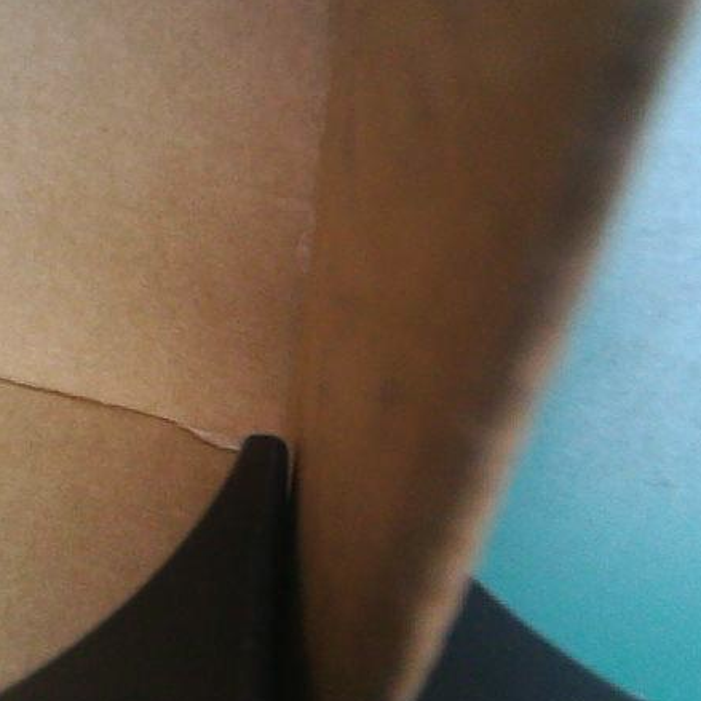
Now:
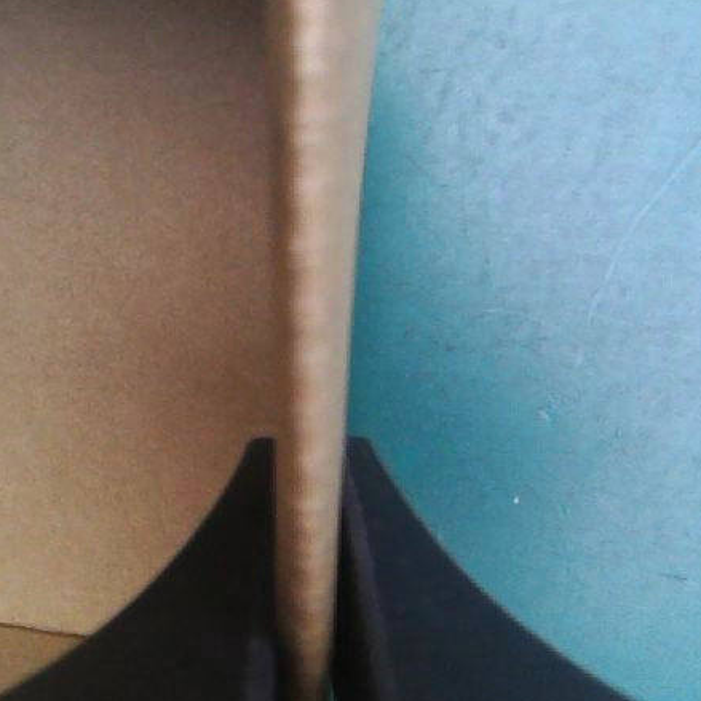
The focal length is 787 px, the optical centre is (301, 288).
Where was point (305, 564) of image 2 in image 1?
moved
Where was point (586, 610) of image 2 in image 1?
[569, 519]
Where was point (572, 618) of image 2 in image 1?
[554, 527]
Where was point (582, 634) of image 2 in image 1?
[564, 541]
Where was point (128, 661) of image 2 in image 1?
on the gripper
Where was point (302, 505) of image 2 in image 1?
moved
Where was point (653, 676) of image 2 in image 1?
[637, 579]
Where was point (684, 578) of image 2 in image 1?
[672, 485]
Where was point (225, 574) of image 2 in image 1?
on the gripper
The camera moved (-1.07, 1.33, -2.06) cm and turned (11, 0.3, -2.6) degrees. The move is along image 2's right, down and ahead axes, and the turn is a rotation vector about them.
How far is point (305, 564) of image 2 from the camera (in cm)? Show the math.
Match in image 1: it moved, so can't triangulate
Estimated depth ≈ 8.8 cm
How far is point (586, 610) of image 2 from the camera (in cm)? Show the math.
Match in image 1: (569, 519)
Lens distortion: small
With the camera's turn undone = (569, 519) rotated by (-11, -0.3, 2.6) degrees = (571, 708)
Disparity in y = 708 - 610 = 98 px
Pixels from centre = 708 - 288 = 420 px
Depth = (focal length × move down - pixels from centre × move ahead) / disparity = (787 × 1.33 - 420 × (-2.06)) / 98 = (1046.71 - (-865.2)) / 98 = 1911.91 / 98 = 19.5 cm
